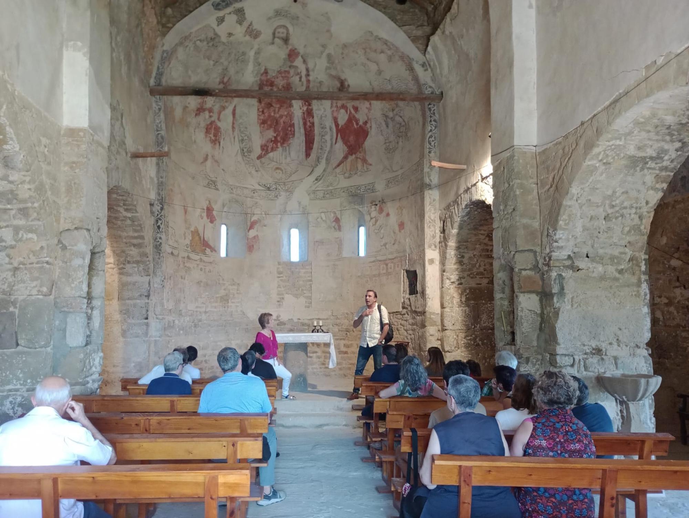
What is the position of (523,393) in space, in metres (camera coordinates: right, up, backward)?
(1.22, -0.92, -4.01)

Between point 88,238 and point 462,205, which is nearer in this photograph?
point 88,238

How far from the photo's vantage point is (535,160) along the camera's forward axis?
7.20 m

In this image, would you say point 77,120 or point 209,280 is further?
point 209,280

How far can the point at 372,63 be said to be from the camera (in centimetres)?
1282

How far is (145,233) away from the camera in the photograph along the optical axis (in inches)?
421

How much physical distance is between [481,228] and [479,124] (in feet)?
7.00

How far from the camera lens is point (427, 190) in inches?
470

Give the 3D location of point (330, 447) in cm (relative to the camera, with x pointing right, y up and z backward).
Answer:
(-17, -219, -681)

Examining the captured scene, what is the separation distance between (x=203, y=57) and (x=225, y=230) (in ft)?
13.3

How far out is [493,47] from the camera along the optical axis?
7984mm

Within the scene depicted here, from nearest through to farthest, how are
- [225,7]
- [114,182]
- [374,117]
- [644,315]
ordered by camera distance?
[644,315], [114,182], [225,7], [374,117]

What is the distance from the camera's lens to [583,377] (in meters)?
6.66

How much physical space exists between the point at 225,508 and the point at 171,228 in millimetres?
7865

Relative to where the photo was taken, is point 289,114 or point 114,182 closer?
point 114,182

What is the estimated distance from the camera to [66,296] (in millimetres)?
6766

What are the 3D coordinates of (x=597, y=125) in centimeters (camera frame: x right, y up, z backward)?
(248, 131, -574)

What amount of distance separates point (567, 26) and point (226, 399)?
5390 mm

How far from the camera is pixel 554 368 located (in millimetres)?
6672

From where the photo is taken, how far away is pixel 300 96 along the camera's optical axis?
11836 millimetres

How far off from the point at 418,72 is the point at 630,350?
7461 millimetres

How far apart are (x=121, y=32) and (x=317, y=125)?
6.08 metres

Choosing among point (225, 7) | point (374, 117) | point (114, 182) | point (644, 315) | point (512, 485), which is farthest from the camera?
point (374, 117)
